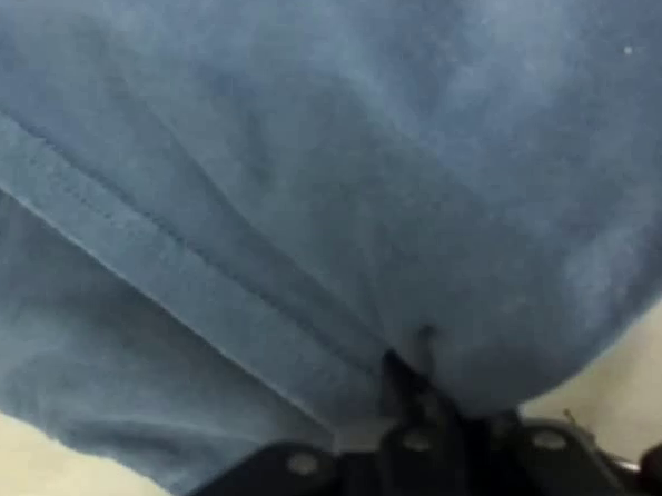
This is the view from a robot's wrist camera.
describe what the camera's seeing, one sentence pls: A close-up of blue fabric with a stitched band running diagonally across it, with black gripper parts at the bottom edge and a pale cream surface behind.
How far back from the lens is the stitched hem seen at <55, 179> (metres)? 0.163
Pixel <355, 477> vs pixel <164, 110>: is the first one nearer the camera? Yes.
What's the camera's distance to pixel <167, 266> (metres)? 0.166
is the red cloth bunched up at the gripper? The cloth at the gripper is blue, not red.
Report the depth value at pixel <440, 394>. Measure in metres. 0.154
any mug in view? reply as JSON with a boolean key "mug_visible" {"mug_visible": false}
